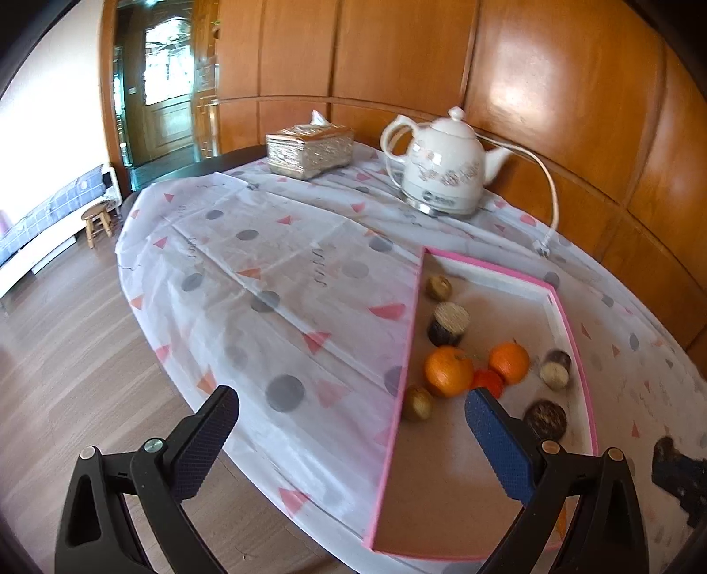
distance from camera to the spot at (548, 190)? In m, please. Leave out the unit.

0.399

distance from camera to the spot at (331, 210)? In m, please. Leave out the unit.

0.416

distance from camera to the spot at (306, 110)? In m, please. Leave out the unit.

0.663

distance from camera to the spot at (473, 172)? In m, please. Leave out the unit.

0.378

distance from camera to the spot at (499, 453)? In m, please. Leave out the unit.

0.073

